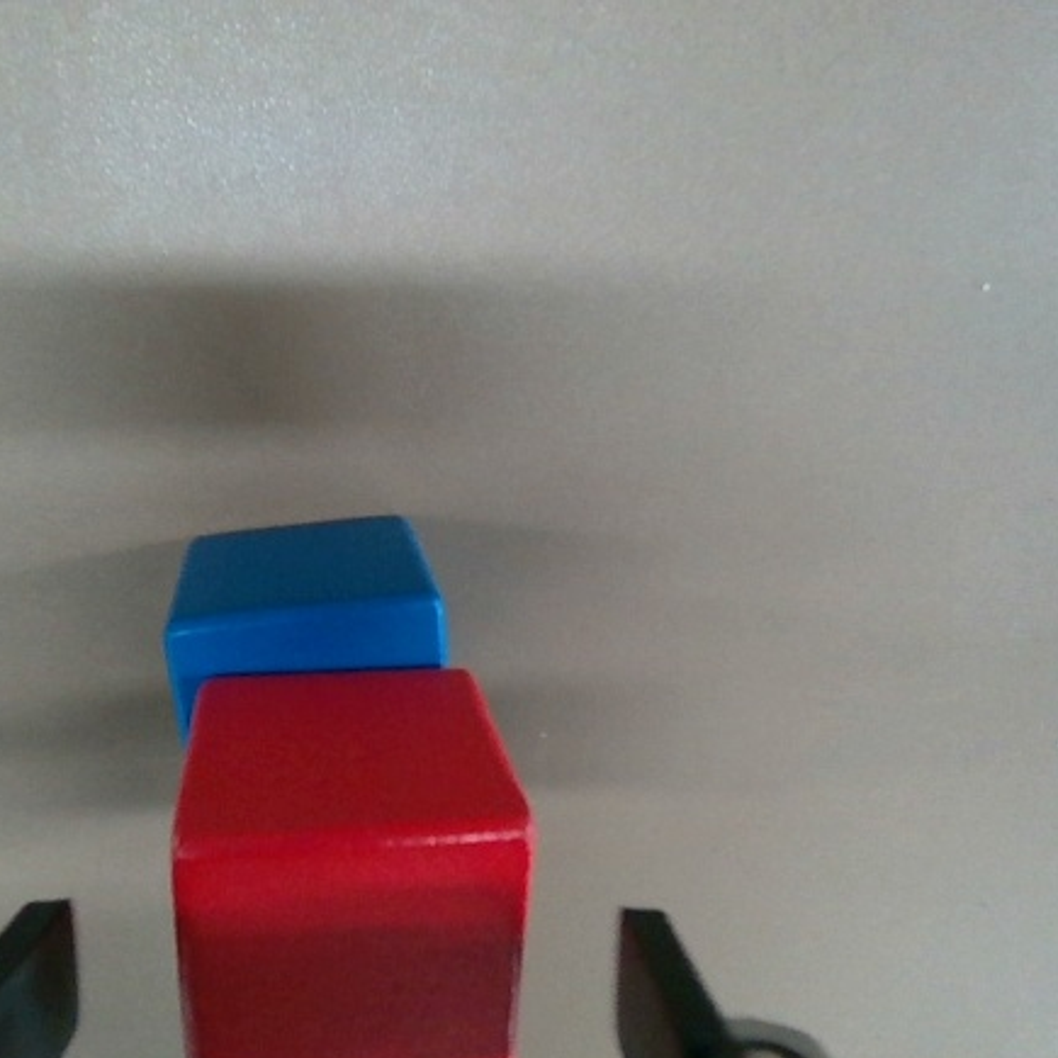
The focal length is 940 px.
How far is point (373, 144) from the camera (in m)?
0.18
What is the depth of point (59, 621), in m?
0.21
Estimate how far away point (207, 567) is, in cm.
18.9
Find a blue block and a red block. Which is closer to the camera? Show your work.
Blue block: at (310, 597), depth ≈ 17.2 cm
Red block: at (353, 833), depth ≈ 12.5 cm
Comparison: 12.5 < 17.2
Closer to the camera: red block
